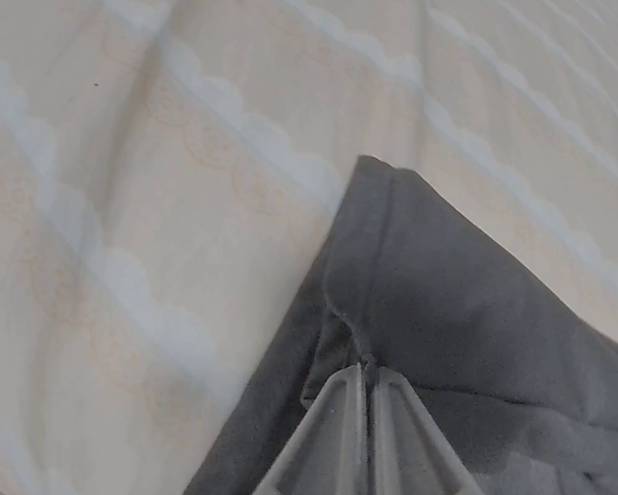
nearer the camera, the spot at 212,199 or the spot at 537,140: The spot at 212,199
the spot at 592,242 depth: 14 centimeters
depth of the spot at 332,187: 13 centimeters
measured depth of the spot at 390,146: 14 centimeters
